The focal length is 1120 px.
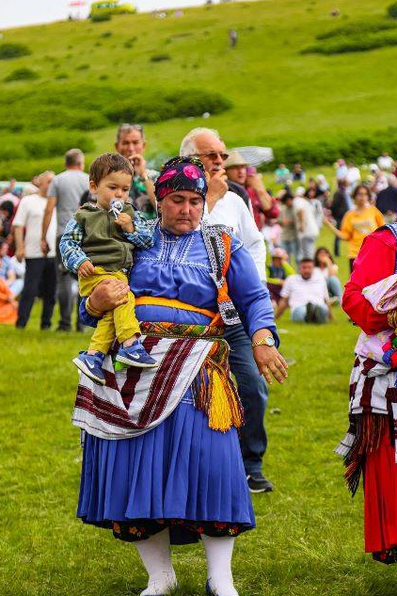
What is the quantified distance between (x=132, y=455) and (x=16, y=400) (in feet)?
18.2

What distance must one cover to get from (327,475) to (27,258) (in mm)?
6811

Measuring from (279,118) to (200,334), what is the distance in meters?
59.0

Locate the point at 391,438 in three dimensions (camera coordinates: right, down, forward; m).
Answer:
(0.90, 0.65, 5.22)

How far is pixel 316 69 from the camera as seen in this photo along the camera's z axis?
7343 cm

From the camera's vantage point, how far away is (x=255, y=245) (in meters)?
7.17

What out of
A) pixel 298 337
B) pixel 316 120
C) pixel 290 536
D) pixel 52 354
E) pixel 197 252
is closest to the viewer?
pixel 197 252

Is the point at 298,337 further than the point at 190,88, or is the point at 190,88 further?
the point at 190,88

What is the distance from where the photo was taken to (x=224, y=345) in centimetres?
537

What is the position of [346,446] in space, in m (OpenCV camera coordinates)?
(0.73, 0.73, 5.49)

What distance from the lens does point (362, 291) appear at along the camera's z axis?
530 cm

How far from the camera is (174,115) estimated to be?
6384 centimetres

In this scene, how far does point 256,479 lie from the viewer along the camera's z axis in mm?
7689

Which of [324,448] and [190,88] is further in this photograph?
[190,88]

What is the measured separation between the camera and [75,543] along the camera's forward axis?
6.66m

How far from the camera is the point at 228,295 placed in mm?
5376

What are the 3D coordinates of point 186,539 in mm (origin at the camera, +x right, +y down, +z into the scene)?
(-58, 1190, 5515)

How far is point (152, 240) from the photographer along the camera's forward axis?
543cm

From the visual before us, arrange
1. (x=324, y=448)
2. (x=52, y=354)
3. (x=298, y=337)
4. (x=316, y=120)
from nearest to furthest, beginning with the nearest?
(x=324, y=448) → (x=52, y=354) → (x=298, y=337) → (x=316, y=120)

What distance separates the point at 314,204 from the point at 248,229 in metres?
19.0

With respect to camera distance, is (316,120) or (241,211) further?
(316,120)

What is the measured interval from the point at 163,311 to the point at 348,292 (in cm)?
90

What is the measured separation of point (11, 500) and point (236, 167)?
302cm
